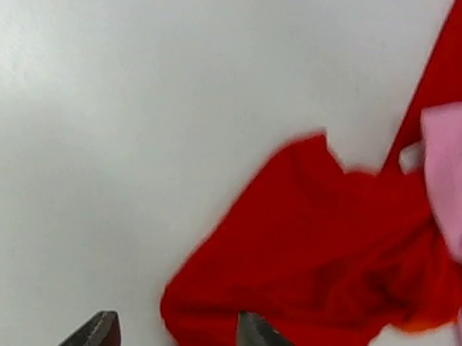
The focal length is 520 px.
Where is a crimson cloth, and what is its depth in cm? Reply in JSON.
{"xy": [321, 249], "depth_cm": 35.8}
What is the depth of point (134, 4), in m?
0.320
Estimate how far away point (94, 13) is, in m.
0.315
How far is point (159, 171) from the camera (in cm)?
35.0
